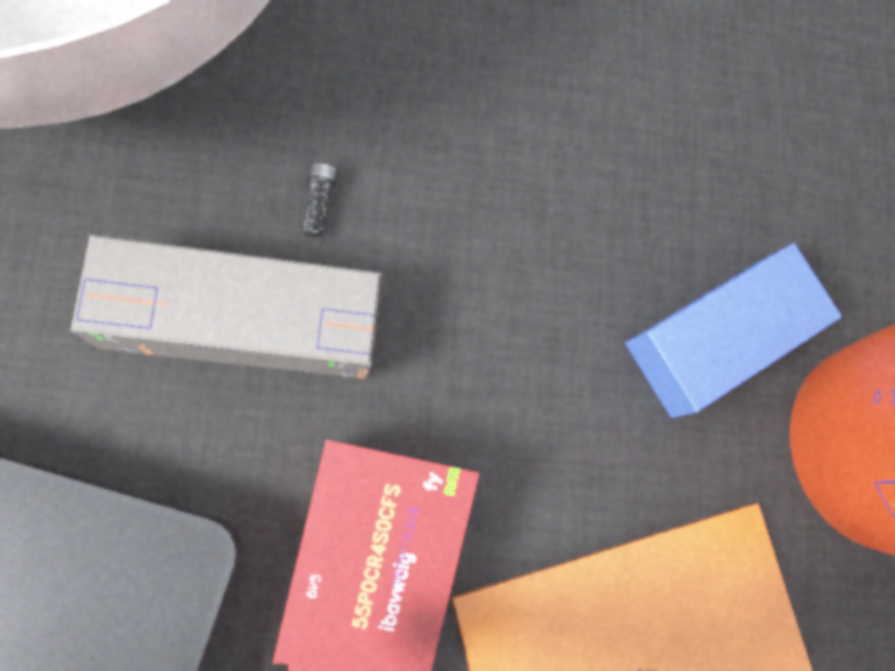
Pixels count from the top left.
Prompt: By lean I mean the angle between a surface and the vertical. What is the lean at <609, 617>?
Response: approximately 90 degrees

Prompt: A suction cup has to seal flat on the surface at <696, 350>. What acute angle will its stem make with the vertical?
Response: approximately 0 degrees

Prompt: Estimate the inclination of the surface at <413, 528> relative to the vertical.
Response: approximately 75 degrees

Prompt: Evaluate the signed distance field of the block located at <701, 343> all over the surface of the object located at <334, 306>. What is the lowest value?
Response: approximately 8.3 cm

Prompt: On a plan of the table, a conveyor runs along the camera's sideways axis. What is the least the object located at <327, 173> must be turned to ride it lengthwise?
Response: approximately 83 degrees

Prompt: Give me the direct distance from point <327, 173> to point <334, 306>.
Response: approximately 4.9 cm

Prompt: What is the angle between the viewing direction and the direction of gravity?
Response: approximately 15 degrees

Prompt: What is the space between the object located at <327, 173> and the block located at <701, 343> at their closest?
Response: approximately 10.3 cm

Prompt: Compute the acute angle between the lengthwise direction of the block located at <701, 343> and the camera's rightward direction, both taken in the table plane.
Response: approximately 31 degrees

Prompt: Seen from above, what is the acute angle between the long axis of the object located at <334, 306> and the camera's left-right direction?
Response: approximately 5 degrees

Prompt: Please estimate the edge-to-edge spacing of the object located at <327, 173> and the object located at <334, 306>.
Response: approximately 1.6 cm

